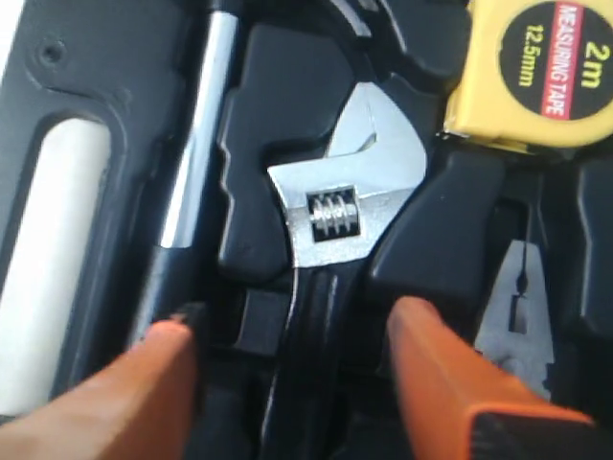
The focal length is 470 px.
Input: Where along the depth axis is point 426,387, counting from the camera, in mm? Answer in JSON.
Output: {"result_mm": 80}
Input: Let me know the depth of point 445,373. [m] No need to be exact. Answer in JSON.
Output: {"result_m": 0.08}
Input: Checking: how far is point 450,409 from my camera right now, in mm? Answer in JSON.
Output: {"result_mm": 75}
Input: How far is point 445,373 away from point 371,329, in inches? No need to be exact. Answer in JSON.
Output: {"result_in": 2}
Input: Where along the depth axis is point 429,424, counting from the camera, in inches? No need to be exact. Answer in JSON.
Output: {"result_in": 3}
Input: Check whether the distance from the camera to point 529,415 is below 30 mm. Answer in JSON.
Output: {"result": false}
